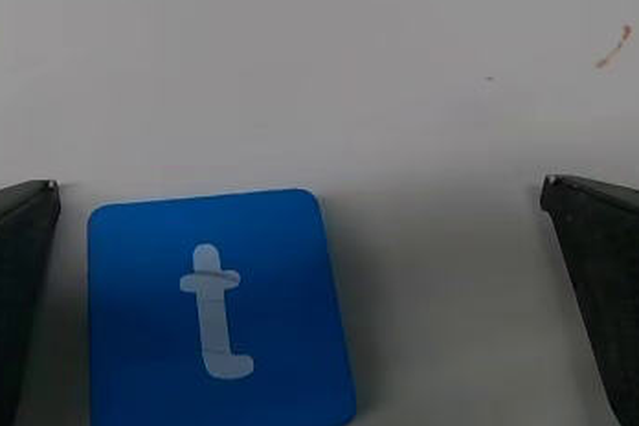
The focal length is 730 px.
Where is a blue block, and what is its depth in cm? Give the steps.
Position in the image: (215, 336)
Opposite edges: (91, 334), (338, 313)
Apparent size = sqrt((338 - 91)^2 + (334 - 313)^2) = 248 px
Physical size ≈ 3.0 cm
Distance from the camera = focal length * physical size / apparent size = 730 * 3.0 / 248 = 8.8 cm
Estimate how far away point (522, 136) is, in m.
0.114
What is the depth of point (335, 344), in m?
0.089
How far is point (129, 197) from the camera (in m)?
0.109
